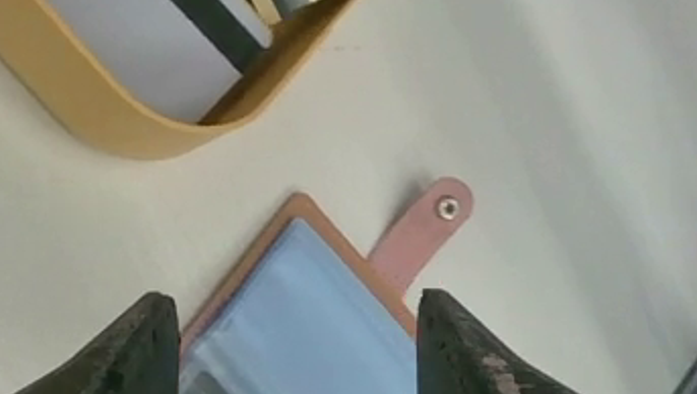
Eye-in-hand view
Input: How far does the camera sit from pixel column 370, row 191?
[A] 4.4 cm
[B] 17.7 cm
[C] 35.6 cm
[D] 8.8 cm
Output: C
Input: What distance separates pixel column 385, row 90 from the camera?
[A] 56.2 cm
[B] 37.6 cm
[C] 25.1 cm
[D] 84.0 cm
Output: B
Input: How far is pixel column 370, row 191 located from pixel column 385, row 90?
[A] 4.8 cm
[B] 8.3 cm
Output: A
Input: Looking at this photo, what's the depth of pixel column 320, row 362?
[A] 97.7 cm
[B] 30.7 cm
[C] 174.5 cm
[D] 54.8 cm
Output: B
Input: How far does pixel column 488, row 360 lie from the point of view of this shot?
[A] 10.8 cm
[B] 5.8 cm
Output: A
